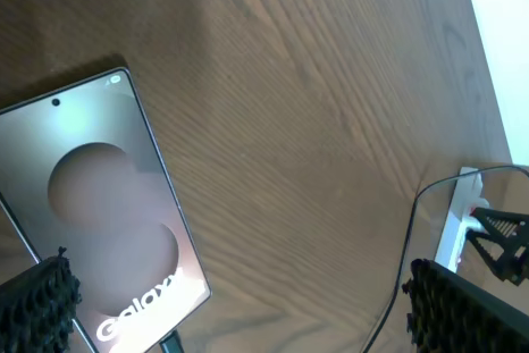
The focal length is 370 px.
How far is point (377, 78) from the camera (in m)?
0.396
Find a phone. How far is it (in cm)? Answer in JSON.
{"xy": [63, 149], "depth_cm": 17.0}
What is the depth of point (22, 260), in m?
0.174
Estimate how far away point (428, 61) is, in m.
0.493
